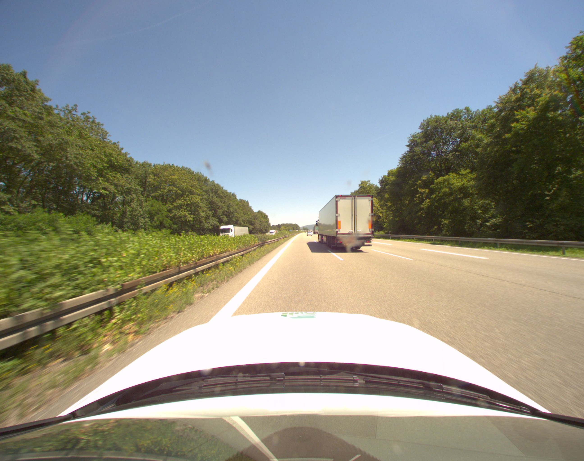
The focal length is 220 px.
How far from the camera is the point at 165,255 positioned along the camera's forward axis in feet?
16.6

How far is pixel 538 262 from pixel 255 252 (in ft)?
44.8

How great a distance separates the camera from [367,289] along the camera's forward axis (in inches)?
222

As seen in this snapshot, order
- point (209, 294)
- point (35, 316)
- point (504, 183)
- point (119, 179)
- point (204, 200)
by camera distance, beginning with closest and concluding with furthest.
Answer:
point (35, 316)
point (209, 294)
point (504, 183)
point (119, 179)
point (204, 200)

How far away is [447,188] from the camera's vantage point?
2833 centimetres

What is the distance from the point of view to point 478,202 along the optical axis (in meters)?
27.6

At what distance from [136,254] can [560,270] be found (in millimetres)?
12825

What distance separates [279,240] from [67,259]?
86.7ft

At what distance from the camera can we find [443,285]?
585cm

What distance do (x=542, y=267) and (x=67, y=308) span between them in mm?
13546

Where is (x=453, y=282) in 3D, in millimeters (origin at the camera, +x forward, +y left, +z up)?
(6156, -4438, -1491)

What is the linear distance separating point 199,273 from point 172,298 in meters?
2.10

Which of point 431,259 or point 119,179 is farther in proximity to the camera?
point 119,179

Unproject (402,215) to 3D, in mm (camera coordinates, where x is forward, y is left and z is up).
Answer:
(42461, -20781, 2638)

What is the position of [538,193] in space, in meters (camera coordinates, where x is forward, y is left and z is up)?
(19.91, -22.12, 3.18)

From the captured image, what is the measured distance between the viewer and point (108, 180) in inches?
1372

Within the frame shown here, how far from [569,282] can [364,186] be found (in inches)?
2532

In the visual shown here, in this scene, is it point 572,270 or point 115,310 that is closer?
point 115,310

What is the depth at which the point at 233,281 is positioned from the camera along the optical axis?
21.9 ft

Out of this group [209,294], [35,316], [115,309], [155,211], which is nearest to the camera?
[35,316]

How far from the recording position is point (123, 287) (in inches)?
135

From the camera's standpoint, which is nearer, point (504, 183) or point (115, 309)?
point (115, 309)

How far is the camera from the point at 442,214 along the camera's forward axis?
36.6 metres
